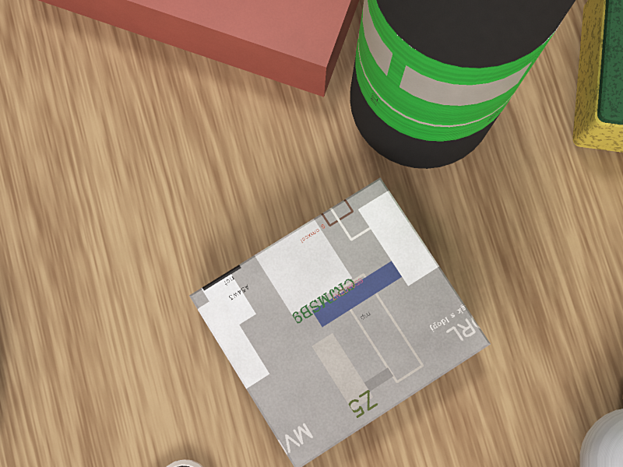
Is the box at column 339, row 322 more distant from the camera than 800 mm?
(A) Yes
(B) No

B

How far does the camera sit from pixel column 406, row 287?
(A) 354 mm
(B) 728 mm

A

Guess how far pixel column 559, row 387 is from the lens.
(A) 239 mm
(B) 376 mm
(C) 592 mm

B

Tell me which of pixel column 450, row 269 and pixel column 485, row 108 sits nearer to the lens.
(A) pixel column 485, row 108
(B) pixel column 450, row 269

A

